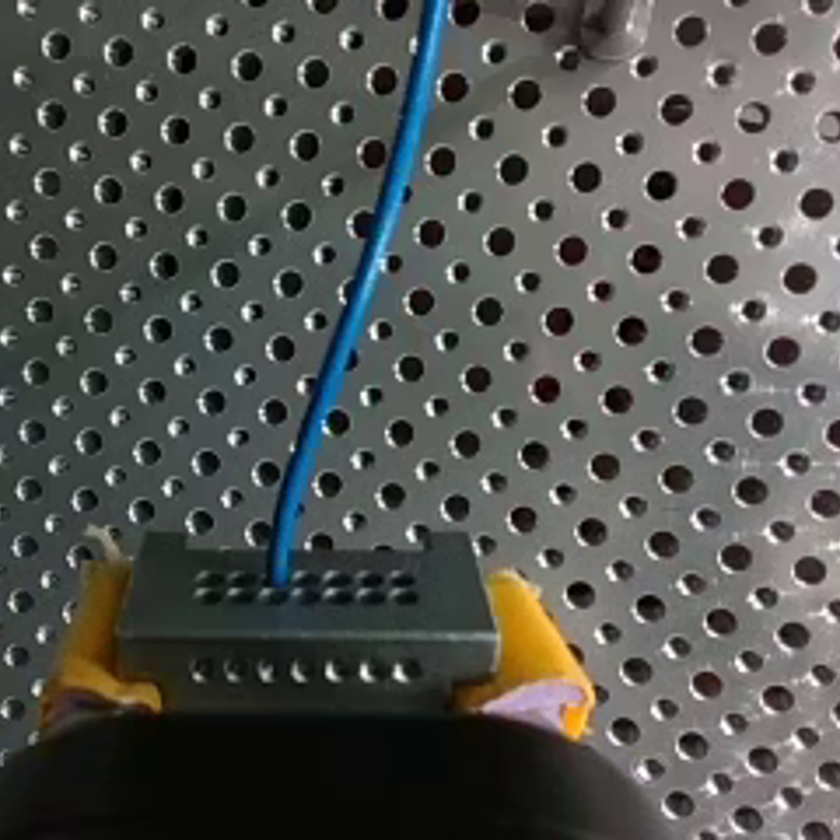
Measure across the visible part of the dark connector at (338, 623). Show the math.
Actual size ≈ 4.0 cm
Edge pixels: (120, 623), (495, 623)
Apparent size = 495 - 120 = 375 px
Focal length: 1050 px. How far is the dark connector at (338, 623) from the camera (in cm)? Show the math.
Distance from the camera = focal length · actual size / apparent size = 1050 · 4.0 / 375 = 11.2 cm
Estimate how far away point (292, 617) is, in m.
0.112
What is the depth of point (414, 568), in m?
0.119
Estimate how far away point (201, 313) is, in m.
0.326
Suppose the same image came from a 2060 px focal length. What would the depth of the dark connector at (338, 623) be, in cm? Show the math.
Distance from the camera = focal length · actual size / apparent size = 2060 · 4.0 / 375 = 22.0 cm
